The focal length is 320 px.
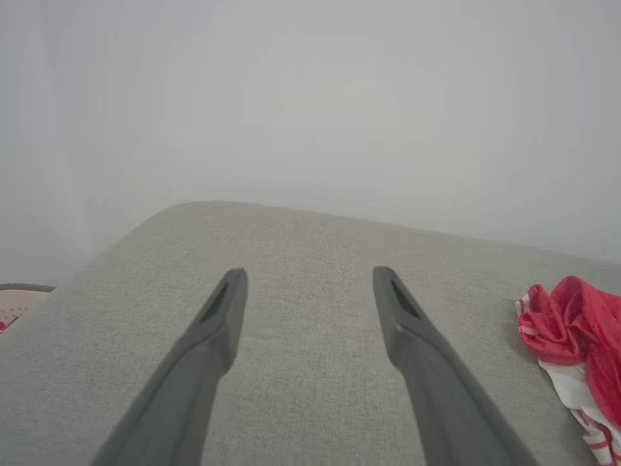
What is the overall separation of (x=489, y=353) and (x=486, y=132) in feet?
1.582

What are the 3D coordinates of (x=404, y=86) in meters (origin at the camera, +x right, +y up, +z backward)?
(0.174, 0.271, -0.577)

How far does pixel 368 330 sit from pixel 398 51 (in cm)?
49.7

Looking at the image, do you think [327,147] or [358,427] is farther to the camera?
[327,147]

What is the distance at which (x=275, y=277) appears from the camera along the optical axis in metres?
0.336

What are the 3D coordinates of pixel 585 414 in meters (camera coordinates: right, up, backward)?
(0.200, -0.133, -0.222)

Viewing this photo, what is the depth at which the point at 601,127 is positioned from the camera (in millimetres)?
570

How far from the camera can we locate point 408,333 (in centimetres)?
7.6

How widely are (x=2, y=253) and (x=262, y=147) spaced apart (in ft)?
1.931

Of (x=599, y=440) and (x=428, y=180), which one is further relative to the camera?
(x=428, y=180)

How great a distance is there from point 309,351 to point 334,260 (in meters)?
0.127

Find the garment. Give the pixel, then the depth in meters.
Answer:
[620,363], 0.224 meters

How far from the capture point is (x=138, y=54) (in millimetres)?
602

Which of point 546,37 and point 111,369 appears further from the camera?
point 546,37

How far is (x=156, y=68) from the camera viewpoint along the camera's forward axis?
61.2cm

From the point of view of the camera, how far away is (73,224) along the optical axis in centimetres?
80.1

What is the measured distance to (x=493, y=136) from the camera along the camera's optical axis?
60.3 cm

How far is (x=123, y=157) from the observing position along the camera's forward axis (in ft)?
2.356
